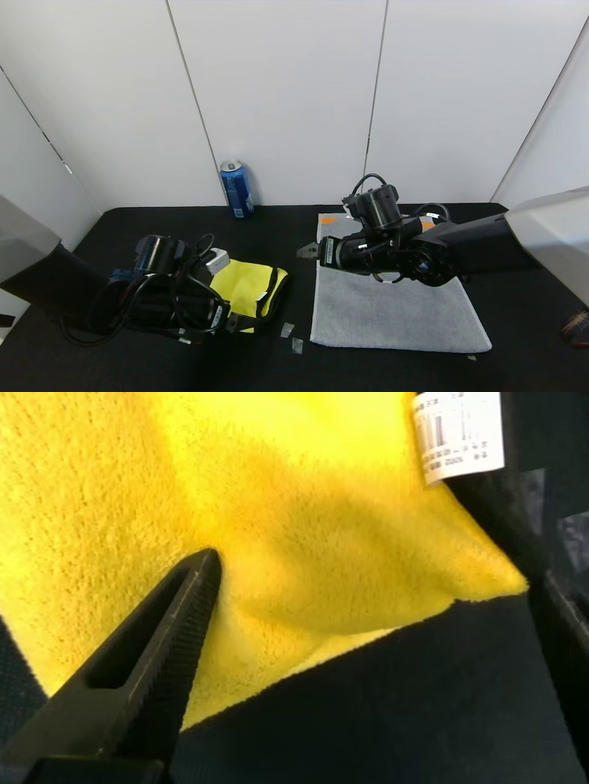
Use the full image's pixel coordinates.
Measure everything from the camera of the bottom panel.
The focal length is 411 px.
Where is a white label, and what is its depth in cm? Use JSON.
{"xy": [459, 434], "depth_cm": 10.3}
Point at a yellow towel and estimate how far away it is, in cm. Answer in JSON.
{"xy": [250, 503], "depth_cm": 11.6}
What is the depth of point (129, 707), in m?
0.07
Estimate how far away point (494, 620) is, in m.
0.18
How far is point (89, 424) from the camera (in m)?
0.11
